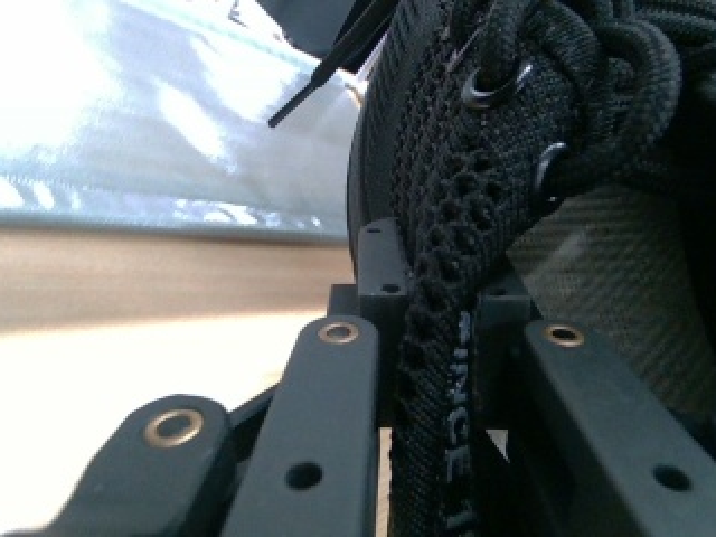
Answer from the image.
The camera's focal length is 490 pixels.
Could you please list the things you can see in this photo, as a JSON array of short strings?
["black mesh shoe with laces", "black gripper fingers", "shiny silvery plastic-like sheet or packaging", "light wooden surface"]
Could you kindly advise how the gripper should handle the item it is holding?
Keep a gentle but firm hold on the mesh fabric, and take care not to let the loose laces snag.
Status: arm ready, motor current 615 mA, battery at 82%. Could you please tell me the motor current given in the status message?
615 mA
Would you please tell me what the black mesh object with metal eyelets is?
A laced shoe
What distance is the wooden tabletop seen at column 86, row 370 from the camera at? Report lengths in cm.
20.6 centimetres
